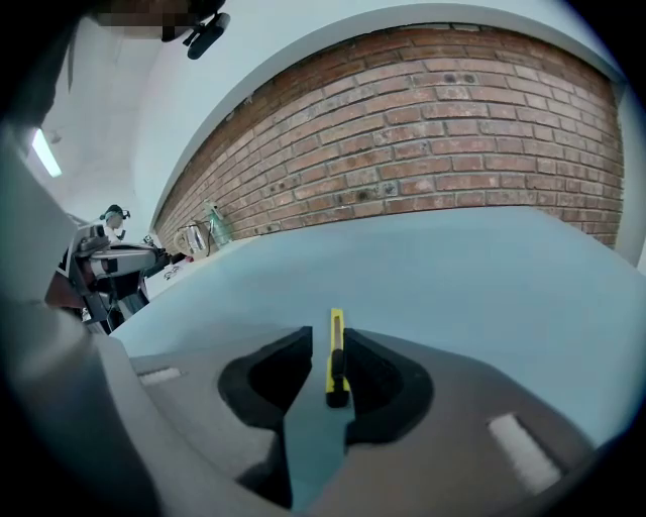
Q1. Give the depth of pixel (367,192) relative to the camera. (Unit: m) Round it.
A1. 0.51

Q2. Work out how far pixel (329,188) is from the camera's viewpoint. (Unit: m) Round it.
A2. 0.56

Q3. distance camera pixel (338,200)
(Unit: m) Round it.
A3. 0.56

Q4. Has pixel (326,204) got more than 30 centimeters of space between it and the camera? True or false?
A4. True.

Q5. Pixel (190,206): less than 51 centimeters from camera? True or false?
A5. False.

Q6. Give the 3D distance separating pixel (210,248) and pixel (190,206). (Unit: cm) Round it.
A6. 76

